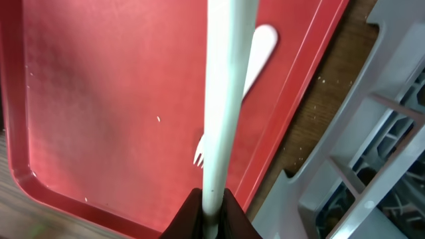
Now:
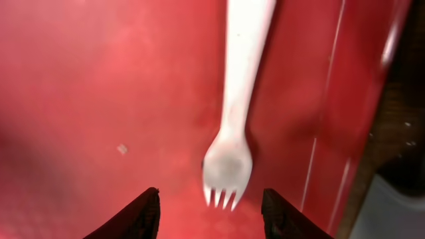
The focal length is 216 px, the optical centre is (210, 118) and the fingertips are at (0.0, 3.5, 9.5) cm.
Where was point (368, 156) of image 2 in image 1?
[281, 159]
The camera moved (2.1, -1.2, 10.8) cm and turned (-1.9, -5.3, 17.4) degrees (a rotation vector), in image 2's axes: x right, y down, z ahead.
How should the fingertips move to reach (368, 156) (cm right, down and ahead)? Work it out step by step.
In image 1: (281, 159)
Lens distortion: small
Without the rotation = (281, 159) rotated by (1.9, 5.3, -17.4) degrees = (312, 126)
Parallax in x = 312 - 368 = -56 px
Pixels from centre = 312 - 210 = 102 px
Depth = (focal length · move right - pixels from centre · move ahead) / parallax = (216 · 2.1 - 102 · 10.8) / (-56) = (453.6 - 1101.6) / (-56) = -648 / (-56) = 11.6 cm
Right of the camera = (x - centre x) · depth / focal length = (368 - 210) · 11.6 / 216 = 8.5 cm
Down from the camera = (y - centre y) · depth / focal length = (156 - 118) · 11.6 / 216 = 2.0 cm
Offset = (right, down, depth) - fingertips = (8.5, 2.0, 11.6) - (0.0, 3.5, 9.5) = (8.5, -1.5, 2.1) cm
Is that point where the fingertips would close? no
